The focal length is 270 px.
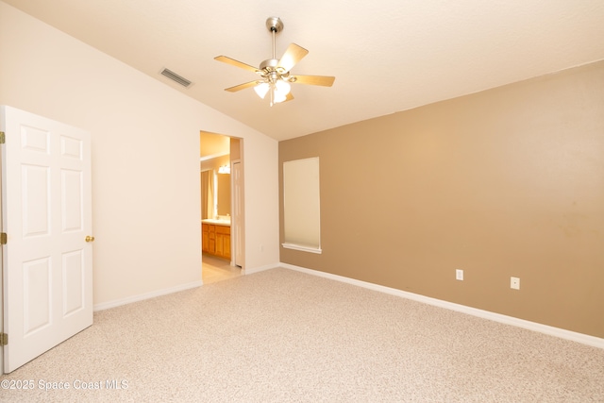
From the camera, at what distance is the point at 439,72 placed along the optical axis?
287 cm

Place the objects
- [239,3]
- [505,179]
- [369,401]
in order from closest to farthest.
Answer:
1. [369,401]
2. [239,3]
3. [505,179]

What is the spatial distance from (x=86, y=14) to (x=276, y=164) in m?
3.35

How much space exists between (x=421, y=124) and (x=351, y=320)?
254cm

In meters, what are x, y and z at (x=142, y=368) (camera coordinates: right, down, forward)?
(-1.26, 1.32, 2.16)

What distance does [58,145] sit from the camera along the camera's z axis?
8.38ft

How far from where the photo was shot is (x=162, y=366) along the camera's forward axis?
2186 millimetres

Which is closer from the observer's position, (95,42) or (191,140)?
(95,42)

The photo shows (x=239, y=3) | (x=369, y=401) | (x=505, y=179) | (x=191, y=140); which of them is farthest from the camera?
(x=191, y=140)

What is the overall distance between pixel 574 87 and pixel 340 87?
224 cm

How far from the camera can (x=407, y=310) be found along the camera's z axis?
10.7 feet

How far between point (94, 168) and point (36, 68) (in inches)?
45.2

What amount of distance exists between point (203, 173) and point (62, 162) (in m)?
5.09

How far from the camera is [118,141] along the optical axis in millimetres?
3539

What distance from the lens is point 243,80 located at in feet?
11.4

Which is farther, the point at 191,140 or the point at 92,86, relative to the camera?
the point at 191,140

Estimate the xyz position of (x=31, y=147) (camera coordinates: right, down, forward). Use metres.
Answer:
(-2.29, -0.45, 2.32)

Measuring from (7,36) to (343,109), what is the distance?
3.74 meters

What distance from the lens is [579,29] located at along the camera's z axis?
216 centimetres

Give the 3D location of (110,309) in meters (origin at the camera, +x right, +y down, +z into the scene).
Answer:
(-2.36, 1.33, 3.38)

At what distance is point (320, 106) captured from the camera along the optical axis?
12.7 feet

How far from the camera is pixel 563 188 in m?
2.60
